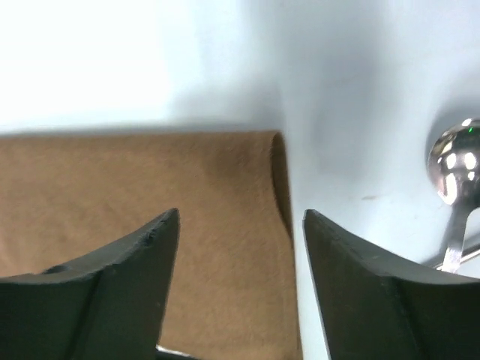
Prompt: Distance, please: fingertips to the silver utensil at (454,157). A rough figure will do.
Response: Distance is 11cm.

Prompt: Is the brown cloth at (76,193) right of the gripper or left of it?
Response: left

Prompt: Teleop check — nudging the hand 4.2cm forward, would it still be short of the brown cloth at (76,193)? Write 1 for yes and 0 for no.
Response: 1

